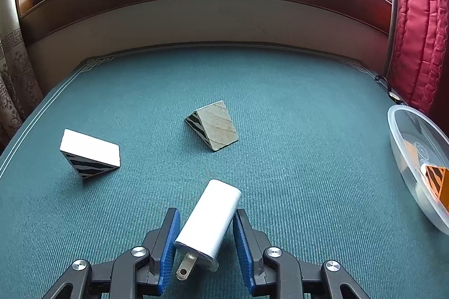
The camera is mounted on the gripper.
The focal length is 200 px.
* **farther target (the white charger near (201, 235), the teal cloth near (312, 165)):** teal cloth
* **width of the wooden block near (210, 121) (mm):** 35
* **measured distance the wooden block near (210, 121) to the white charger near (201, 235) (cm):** 11.5
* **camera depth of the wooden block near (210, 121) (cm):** 18.1
